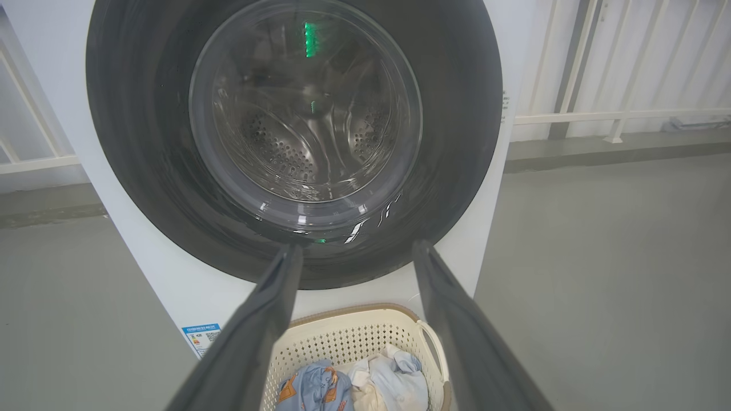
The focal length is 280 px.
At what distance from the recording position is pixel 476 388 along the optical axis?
6.5 cm

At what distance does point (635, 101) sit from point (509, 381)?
1.71 meters

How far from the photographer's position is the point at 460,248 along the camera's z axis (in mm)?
515

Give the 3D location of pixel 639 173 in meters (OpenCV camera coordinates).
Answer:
(1.245, -0.117, 1.218)

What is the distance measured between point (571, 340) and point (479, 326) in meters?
0.70

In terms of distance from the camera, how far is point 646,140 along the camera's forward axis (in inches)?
50.45

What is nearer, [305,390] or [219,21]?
[219,21]

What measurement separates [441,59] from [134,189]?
397mm

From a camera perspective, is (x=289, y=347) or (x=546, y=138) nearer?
(x=289, y=347)

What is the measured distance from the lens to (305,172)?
443mm

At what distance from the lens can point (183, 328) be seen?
0.50 m

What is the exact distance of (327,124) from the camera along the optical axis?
413 millimetres

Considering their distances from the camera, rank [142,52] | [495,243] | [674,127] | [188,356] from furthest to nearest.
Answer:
[674,127]
[495,243]
[188,356]
[142,52]

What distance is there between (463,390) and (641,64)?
1.66 m

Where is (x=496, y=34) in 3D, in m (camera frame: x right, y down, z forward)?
(0.166, -0.207, 0.346)

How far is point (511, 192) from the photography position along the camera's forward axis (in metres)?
1.15

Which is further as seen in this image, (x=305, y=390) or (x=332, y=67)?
(x=305, y=390)

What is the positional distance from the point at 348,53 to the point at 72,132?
34.3cm

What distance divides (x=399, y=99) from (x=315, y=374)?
46.8 centimetres

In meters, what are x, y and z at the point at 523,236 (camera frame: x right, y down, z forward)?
(0.510, 0.118, 0.890)

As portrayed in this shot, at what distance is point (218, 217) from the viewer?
384 mm

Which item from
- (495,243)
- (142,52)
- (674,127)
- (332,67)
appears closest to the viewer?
(142,52)

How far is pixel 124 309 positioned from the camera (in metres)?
0.69
